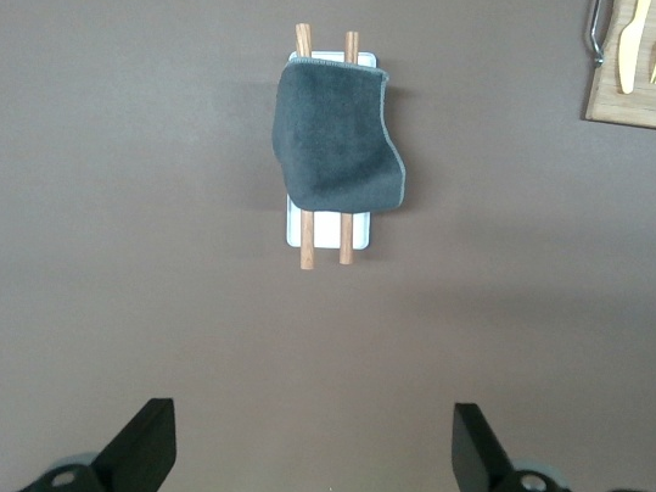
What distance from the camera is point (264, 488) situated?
691 mm

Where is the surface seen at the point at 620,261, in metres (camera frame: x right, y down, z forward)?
(0.379, 0.020, 0.594)

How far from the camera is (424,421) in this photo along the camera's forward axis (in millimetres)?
653

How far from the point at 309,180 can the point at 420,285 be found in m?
0.234

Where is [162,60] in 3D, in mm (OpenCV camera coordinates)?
(-207, -232, 594)

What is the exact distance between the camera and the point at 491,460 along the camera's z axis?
0.374 feet

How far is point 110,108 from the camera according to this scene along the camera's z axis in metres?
0.610

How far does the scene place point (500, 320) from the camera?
62.0 cm

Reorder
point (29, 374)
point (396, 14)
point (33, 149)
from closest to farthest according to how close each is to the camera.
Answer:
1. point (396, 14)
2. point (33, 149)
3. point (29, 374)

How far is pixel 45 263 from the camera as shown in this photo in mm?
653

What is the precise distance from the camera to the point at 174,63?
0.594 m

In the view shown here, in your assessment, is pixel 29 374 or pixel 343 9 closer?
pixel 343 9

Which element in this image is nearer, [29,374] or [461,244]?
[461,244]

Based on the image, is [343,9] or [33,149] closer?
[343,9]

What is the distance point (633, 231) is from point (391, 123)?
340 mm

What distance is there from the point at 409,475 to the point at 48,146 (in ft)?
2.188

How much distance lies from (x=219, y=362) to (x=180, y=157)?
28.2 cm

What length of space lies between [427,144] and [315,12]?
0.689ft

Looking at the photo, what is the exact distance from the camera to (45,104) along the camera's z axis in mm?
614

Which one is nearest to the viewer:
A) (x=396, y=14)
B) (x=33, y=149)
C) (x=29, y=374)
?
(x=396, y=14)

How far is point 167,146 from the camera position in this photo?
0.613m

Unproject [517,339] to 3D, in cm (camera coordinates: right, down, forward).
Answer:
(25.5, 12.5, 62.2)

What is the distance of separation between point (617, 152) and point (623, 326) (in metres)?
0.229
